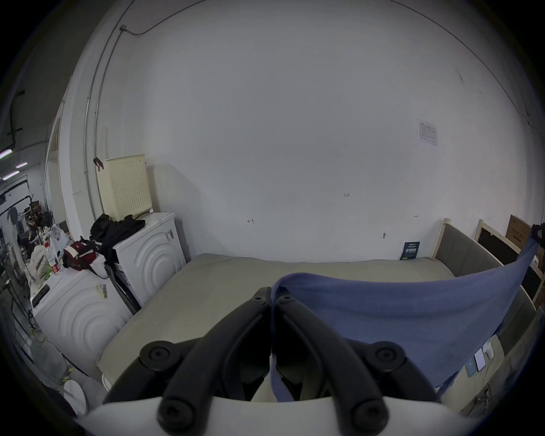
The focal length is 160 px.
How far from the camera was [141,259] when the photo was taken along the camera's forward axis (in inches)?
29.40

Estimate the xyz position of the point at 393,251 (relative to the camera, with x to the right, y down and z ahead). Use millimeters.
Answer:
(945, 255, 1014)

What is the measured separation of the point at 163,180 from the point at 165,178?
43 millimetres

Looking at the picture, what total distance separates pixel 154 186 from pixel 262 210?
1005 millimetres

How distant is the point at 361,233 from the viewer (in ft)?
3.340

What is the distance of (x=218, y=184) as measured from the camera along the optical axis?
1.069 meters

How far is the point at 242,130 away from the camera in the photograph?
0.920 metres

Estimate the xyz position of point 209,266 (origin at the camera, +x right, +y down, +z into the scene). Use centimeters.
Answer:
(-43.1, 33.2, 102.5)

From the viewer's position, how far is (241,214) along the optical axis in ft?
3.647

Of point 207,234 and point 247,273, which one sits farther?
point 207,234

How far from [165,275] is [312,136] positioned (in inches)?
53.54

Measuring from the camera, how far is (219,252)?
124.9 centimetres

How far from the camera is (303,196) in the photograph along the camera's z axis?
1002 mm

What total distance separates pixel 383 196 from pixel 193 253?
1.574 m

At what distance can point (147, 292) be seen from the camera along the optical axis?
75.5cm

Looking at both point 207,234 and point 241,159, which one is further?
point 207,234

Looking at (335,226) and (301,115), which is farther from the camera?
(335,226)

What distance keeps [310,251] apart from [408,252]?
2.768 ft

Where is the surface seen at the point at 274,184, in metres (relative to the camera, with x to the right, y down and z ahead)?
(0.010, -0.216, 1.007)

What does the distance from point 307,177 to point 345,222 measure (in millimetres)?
391

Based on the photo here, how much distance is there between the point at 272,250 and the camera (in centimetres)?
115.8
